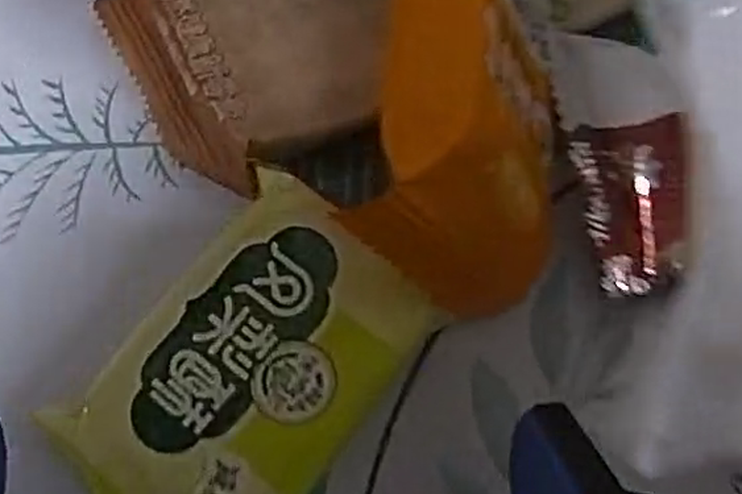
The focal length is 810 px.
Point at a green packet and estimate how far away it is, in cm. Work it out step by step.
Location: (240, 369)
Opposite edges: (156, 307), (332, 465)
Apparent size = √((332 - 156)² + (465 - 307)²) = 237 px
True size ≈ 4.0 cm
Depth = focal length · true size / apparent size = 810 · 4.0 / 237 = 13.7 cm
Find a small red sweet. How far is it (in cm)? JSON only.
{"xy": [635, 198], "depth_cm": 13.3}
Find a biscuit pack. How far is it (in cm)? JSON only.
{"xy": [255, 41], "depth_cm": 16.6}
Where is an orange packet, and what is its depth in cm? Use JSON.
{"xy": [464, 133], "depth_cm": 10.6}
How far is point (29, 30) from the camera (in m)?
0.20
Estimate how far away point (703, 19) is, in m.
0.08
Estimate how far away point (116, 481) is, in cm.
12.8
